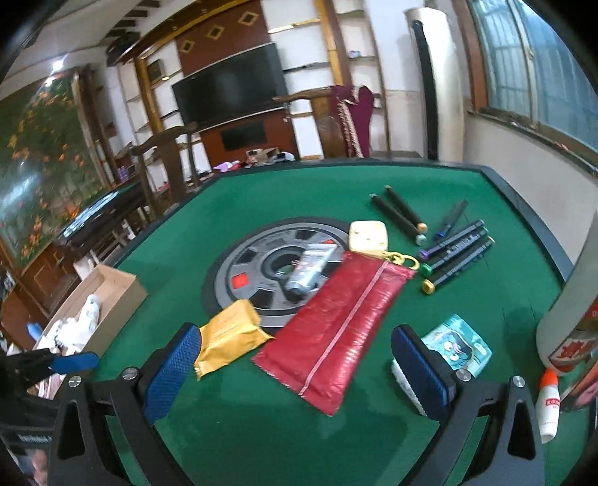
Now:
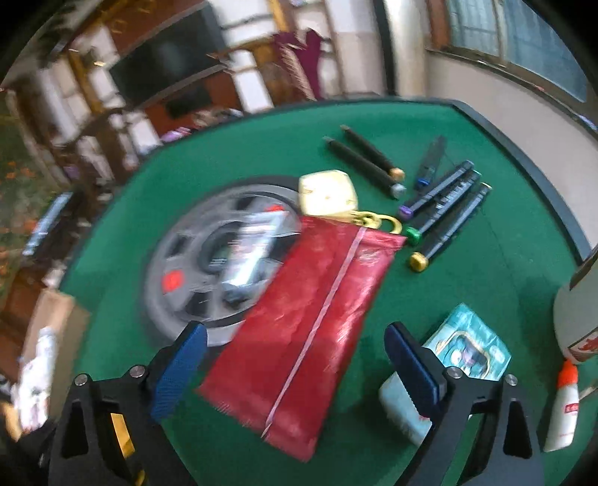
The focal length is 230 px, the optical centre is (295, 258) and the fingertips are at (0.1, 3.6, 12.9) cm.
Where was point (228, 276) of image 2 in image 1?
[295, 279]
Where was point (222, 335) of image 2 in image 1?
[279, 321]
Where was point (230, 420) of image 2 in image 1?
[276, 380]
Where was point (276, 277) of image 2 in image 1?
[323, 287]
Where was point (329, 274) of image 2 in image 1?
[360, 287]
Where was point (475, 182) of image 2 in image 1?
[482, 236]
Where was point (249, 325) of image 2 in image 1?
[300, 316]
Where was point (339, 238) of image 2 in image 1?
[369, 266]
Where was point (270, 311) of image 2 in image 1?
[319, 305]
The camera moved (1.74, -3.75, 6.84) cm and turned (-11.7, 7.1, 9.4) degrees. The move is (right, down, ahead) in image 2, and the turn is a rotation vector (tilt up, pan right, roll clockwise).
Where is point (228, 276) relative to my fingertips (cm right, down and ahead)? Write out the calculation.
Same point in image 1: (295, 279)
Lens distortion: small
Without the rotation = (295, 279) rotated by (11.7, -7.1, -9.4) degrees = (266, 234)
Shift in y = 234 - 276 = -42 px
Pixels from centre = 234 - 258 = -24 px
Depth = (focal length · move down - pixels from centre · move ahead) / shift = (230 · (-3.75) - (-24) · 6.84) / (-42) = (-862.5 - (-164.16)) / (-42) = -698.34 / (-42) = 16.6 cm
Right of the camera ≈ -5.0 cm
Down from the camera ≈ 1.4 cm
From the fingertips = (right, down, depth) - fingertips = (-5.0, 1.4, 16.6) - (0.1, 3.6, 12.9) = (-5.1, -2.2, 3.7) cm
If I closed now, would that point be between the fingertips? no
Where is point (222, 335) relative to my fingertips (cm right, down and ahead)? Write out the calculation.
Same point in image 1: (279, 321)
Lens distortion: small
Without the rotation = (279, 321) rotated by (11.7, -7.1, -9.4) degrees = (258, 277)
Shift in y = 277 - 335 = -58 px
Pixels from centre = 277 - 258 = 19 px
Depth = (focal length · move down - pixels from centre · move ahead) / shift = (230 · (-3.75) - 19 · 6.84) / (-58) = (-862.5 - 129.96) / (-58) = -992.46 / (-58) = 17.1 cm
Right of the camera ≈ -5.8 cm
Down from the camera ≈ 6.2 cm
From the fingertips = (right, down, depth) - fingertips = (-5.8, 6.2, 17.1) - (0.1, 3.6, 12.9) = (-5.9, 2.6, 4.2) cm
If I closed now, would that point be between the fingertips? no
